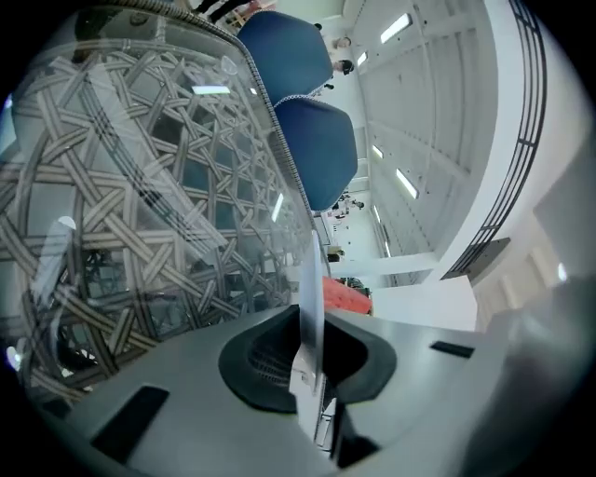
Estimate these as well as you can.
Between the spot at (216,211) and the spot at (416,313), the one more in the foreground is the spot at (216,211).
Between the spot at (365,120) and the spot at (382,271), the one more in the foreground is the spot at (382,271).
Between the spot at (383,155) and the spot at (429,201), the one more in the foreground is the spot at (429,201).
The spot at (416,313) and the spot at (383,155) are 4.62 m apart.
